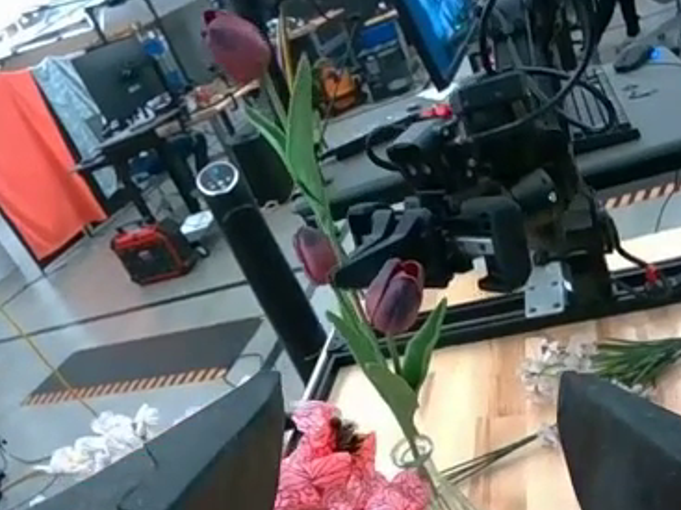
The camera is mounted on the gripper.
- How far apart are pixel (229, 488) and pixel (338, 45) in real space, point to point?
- 551.0 centimeters
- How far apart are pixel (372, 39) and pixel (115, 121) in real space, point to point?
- 236.5 centimeters
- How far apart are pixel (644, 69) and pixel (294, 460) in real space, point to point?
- 138.5 centimeters
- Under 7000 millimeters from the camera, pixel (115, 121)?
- yes
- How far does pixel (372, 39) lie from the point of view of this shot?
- 523.5 centimeters
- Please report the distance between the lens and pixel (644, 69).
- 127.7 centimeters
